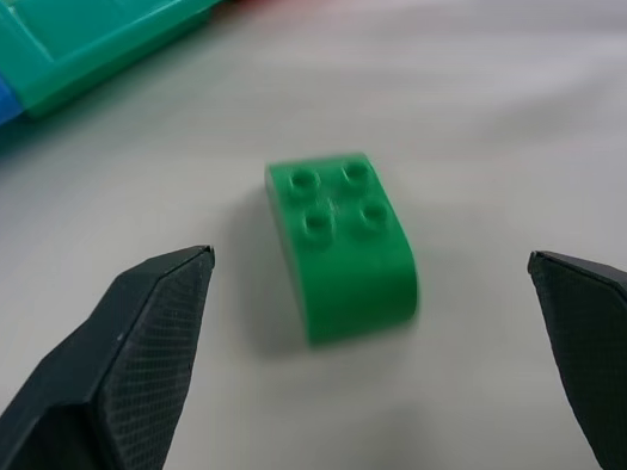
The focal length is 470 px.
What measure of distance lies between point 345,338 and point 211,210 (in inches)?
2.32

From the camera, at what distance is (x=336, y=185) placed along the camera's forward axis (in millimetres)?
132

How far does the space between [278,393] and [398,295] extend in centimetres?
3.7

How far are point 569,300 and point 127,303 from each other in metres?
0.07

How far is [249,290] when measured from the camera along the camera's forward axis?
128mm

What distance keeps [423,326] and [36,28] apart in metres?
0.14

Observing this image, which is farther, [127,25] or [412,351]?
[127,25]

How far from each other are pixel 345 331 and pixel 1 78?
11.9cm

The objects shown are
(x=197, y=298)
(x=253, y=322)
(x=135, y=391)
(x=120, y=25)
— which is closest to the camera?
(x=135, y=391)

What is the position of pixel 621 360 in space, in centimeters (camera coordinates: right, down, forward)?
(4.6, 1.9, 6.7)

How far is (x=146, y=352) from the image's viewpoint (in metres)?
0.07

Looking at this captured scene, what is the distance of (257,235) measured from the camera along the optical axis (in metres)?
0.14

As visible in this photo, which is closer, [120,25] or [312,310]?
[312,310]

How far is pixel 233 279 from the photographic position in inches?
5.13

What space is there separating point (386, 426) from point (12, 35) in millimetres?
147

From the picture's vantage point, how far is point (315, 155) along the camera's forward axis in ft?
0.53

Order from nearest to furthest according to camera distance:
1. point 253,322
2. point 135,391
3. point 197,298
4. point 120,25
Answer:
point 135,391 → point 197,298 → point 253,322 → point 120,25

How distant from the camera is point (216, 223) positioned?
143 mm

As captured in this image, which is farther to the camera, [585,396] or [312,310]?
[312,310]

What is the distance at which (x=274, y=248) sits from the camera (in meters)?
0.14

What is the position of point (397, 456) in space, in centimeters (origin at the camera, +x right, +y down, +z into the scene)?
(1.8, 4.7, 9.8)

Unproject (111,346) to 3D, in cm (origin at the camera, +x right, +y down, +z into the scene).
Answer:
(-2.6, 1.4, 6.2)

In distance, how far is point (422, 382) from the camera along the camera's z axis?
11.0cm
